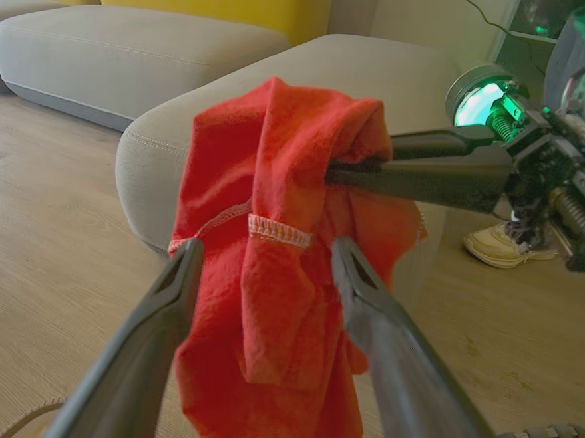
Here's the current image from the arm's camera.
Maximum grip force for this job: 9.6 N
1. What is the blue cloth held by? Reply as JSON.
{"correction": "the cloth is red, not blue", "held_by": "a dark robotic gripper"}
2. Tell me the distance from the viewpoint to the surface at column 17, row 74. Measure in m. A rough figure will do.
Estimated at 1.18 m.
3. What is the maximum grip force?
9.6 N
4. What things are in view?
In view are a piece of fabric, a sofa, gripper fingers, part of another robotic gripper with a green glow, a shoe and a wooden-looking floor.
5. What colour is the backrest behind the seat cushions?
The backrest is yellow.
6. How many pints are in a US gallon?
There are 8 US pints in a US gallon.
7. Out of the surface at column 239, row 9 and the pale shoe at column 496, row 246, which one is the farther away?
It would be the surface at column 239, row 9.
